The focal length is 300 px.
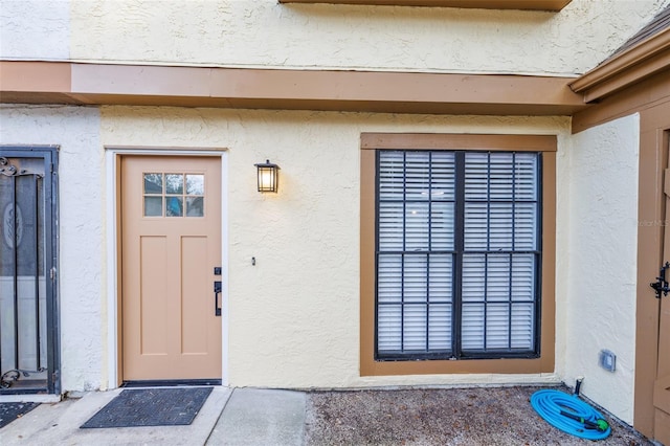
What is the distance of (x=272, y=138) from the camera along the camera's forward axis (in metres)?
2.96

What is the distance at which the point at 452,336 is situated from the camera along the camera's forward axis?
3.15 metres

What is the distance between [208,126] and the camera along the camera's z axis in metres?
2.92

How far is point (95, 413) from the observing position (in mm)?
2604

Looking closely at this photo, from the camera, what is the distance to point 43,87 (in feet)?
8.46

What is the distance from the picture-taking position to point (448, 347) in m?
3.16

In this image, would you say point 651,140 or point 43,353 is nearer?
point 651,140

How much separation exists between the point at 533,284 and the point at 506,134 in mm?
1578

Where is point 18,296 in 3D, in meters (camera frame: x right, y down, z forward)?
(-3.00, 0.70, 2.87)

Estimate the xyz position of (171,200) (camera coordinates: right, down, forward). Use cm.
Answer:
(-163, -22, 302)

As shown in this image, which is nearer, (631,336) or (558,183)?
(631,336)

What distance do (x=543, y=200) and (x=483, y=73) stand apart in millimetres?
1413

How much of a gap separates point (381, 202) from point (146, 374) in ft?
9.57

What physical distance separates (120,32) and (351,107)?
216cm

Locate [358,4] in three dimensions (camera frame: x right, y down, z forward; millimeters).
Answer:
(217, -2011, 2795)

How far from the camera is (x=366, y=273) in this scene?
3047mm

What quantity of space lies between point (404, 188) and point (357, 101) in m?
0.98

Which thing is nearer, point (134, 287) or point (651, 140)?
point (651, 140)

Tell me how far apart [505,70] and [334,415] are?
349cm

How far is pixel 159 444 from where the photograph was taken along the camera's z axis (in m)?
2.27

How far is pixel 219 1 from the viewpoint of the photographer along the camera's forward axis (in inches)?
108
